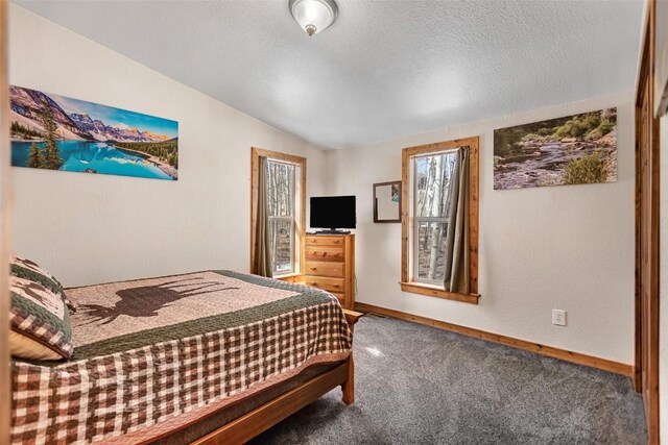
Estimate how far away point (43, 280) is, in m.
1.611
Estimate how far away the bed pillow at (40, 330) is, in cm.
108.6
